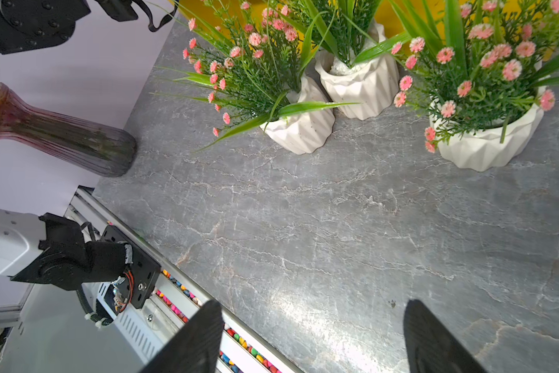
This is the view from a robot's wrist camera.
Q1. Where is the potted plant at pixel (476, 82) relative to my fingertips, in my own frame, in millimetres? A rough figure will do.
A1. 110 right, 59 up and 118 forward

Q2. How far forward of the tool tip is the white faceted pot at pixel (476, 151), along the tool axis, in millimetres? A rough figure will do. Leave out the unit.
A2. 149

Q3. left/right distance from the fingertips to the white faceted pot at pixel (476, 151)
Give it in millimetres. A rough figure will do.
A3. 144 right

